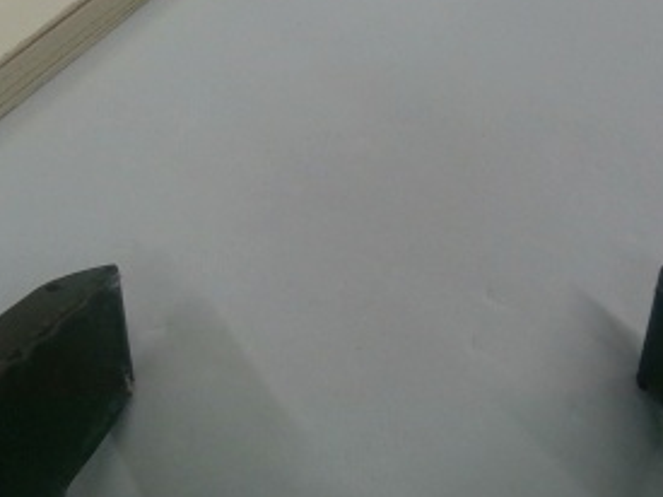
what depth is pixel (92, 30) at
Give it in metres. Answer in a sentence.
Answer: The depth is 0.134 metres.
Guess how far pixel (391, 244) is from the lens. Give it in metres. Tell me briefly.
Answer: Estimated at 0.108 metres.
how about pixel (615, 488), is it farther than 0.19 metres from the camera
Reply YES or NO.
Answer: NO.
